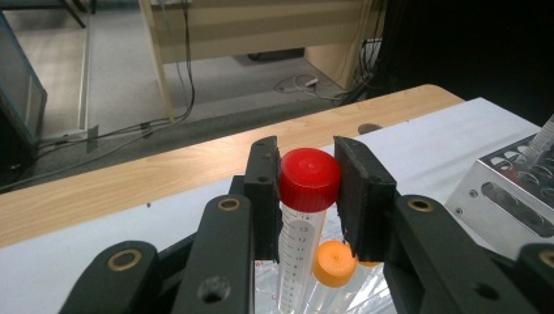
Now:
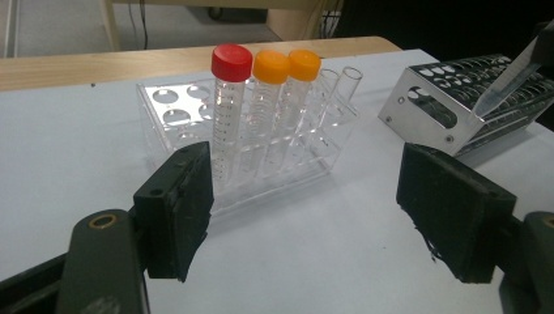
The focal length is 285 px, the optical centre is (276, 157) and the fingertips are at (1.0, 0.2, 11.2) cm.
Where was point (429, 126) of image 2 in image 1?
[515, 229]
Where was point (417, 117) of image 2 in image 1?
[497, 215]
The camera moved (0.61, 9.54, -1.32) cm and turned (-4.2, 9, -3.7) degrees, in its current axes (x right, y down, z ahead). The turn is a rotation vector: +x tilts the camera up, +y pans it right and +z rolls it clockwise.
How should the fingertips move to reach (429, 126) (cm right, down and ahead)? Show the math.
In image 1: (515, 229)
Lens distortion: small
With the camera's turn undone = (515, 229) rotated by (4.2, -9, 3.7) degrees = (440, 213)
Shift in y = 213 - 126 = 87 px
Pixels from centre = 213 - 157 = 56 px
Depth = (focal length * move down - pixels from centre * move ahead) / shift = (285 * 9.54 - 56 * (-1.32)) / 87 = (2718.9 - (-73.92)) / 87 = 2792.82 / 87 = 32.1 cm
Right of the camera = (x - centre x) * depth / focal length = (429 - 276) * 32.1 / 285 = 17.2 cm
Down from the camera = (y - centre y) * depth / focal length = (126 - 157) * 32.1 / 285 = -3.5 cm
Offset = (right, down, depth) - fingertips = (17.2, -3.5, 32.1) - (1.0, 0.2, 11.2) = (16.2, -3.7, 20.9) cm
Is that point where the fingertips would close? no
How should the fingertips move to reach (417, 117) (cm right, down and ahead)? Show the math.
In image 1: (497, 215)
Lens distortion: small
With the camera's turn undone = (497, 215) rotated by (4.2, -9, 3.7) degrees = (427, 200)
Shift in y = 200 - 117 = 83 px
Pixels from centre = 200 - 157 = 43 px
Depth = (focal length * move down - pixels from centre * move ahead) / shift = (285 * 9.54 - 43 * (-1.32)) / 83 = (2718.9 - (-56.76)) / 83 = 2775.66 / 83 = 33.4 cm
Right of the camera = (x - centre x) * depth / focal length = (417 - 276) * 33.4 / 285 = 16.5 cm
Down from the camera = (y - centre y) * depth / focal length = (117 - 157) * 33.4 / 285 = -4.7 cm
Offset = (right, down, depth) - fingertips = (16.5, -4.7, 33.4) - (1.0, 0.2, 11.2) = (15.5, -4.9, 22.2) cm
Is that point where the fingertips would close? no
